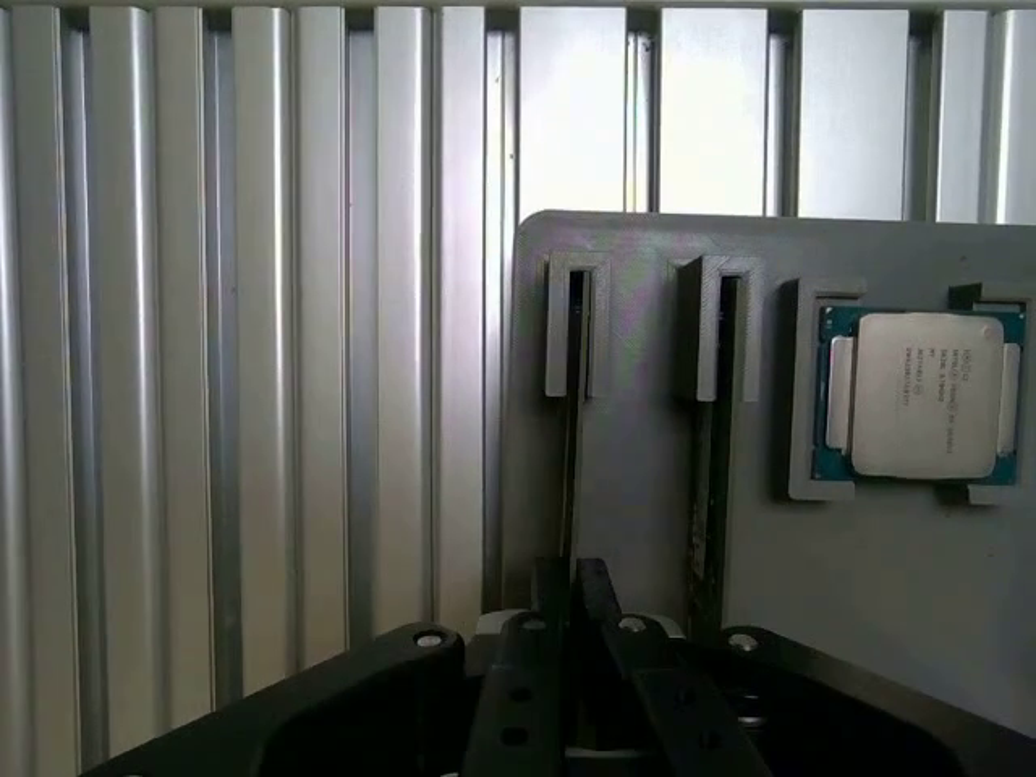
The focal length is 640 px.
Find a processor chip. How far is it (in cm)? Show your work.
Location: (929, 368)
Endpoints: (921, 477), (932, 312)
Size in pixels = √((932 - 921)² + (477 - 312)²) = 165 px
True size ≈ 4.2 cm
Depth = focal length × true size / size in pixels = 640 × 4.2 / 165 = 16.3 cm
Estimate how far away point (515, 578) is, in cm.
18.0
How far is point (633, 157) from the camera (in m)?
0.180
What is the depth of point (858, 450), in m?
0.161
